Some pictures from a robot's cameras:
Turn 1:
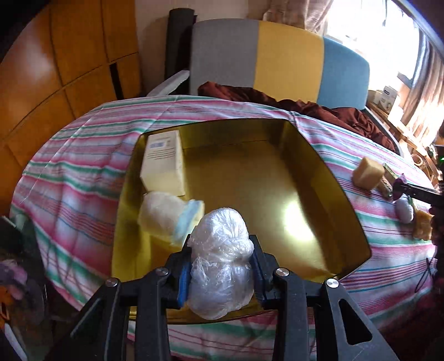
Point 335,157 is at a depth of 310 mm.
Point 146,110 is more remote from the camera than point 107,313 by 381 mm.
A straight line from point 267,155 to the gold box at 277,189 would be 77 mm long.
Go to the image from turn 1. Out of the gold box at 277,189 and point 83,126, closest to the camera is the gold box at 277,189.
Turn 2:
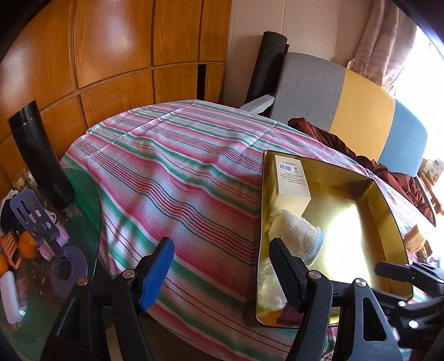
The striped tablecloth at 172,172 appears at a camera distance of 305 mm.
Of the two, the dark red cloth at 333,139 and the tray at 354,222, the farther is the dark red cloth.
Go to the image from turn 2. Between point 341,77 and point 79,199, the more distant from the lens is point 341,77.
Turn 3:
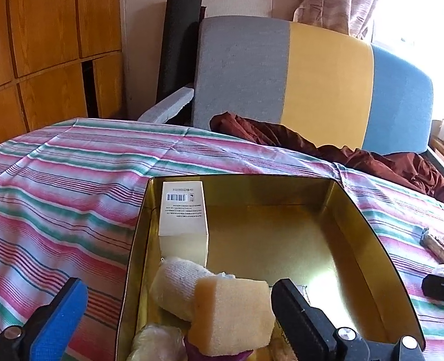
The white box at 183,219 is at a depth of 256 mm.
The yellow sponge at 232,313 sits 149 mm from the camera.
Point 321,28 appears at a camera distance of 859 mm.
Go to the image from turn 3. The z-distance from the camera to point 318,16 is 933 mm.
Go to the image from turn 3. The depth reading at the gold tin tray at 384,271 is 233 mm.
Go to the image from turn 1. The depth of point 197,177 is 262 mm.
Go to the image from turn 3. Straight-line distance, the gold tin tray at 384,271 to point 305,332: 232 mm.
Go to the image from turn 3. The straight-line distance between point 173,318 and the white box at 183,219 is 101 mm.
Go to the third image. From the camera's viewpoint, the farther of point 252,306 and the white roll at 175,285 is the white roll at 175,285.
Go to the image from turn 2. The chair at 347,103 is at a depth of 663 mm.
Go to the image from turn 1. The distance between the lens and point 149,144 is 236 mm.
